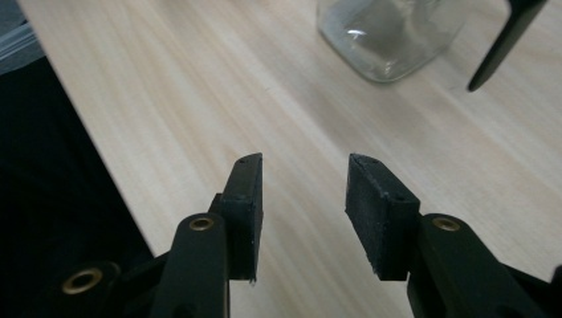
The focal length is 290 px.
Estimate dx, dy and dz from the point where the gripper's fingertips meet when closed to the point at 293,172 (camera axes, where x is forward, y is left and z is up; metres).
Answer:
(0.053, 0.001, -0.002)

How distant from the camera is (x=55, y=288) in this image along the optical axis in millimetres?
54

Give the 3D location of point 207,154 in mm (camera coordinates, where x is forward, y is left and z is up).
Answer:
(173, 44, 3)

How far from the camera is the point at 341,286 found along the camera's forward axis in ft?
0.472

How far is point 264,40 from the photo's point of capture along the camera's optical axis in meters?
0.197

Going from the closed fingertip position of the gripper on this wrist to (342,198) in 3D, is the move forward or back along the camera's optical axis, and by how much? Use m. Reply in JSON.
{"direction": "forward", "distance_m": 0.046}

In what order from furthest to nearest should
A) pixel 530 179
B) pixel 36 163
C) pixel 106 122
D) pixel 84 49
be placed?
pixel 36 163 > pixel 84 49 > pixel 106 122 > pixel 530 179

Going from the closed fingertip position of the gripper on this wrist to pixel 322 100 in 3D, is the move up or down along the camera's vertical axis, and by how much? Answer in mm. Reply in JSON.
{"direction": "up", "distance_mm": 43}

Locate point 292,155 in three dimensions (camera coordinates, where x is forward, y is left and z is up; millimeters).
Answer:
(168, -7, 2)

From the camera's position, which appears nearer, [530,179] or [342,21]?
[530,179]

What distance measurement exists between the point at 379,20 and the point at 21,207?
34.4cm

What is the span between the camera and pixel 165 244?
0.517 ft

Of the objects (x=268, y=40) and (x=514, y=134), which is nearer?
(x=514, y=134)

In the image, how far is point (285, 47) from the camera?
194 mm

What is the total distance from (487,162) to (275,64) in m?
0.138

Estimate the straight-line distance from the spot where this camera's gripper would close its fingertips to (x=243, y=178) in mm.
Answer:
34

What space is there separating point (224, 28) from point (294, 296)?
0.178 meters

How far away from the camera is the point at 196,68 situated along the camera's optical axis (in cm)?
19.4

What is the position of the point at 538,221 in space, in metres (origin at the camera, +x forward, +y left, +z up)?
(0.146, -0.132, -0.032)

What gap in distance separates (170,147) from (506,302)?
16.9cm

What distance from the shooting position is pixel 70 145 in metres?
0.290

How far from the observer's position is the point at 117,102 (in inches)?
7.50

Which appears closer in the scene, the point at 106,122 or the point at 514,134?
the point at 514,134

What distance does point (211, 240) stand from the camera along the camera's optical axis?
6.3cm

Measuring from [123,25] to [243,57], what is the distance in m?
0.098

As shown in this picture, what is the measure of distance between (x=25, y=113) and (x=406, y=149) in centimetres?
36.7

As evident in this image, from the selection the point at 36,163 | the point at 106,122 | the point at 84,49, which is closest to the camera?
the point at 106,122
